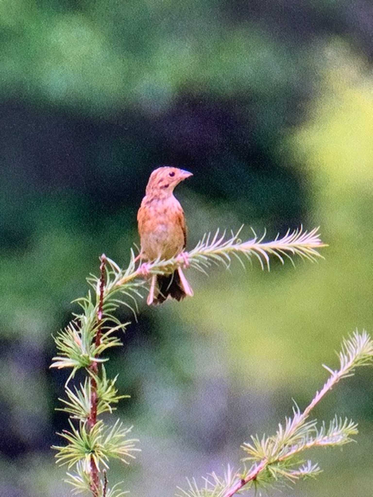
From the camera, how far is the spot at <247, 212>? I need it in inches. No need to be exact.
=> 43 in
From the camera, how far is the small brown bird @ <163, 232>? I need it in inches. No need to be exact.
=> 40 in
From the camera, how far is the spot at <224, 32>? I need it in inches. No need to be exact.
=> 43 in
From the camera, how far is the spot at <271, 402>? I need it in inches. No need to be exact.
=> 43 in
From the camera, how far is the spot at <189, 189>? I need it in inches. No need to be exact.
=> 43 in
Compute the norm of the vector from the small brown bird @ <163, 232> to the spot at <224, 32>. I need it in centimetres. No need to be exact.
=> 25 cm
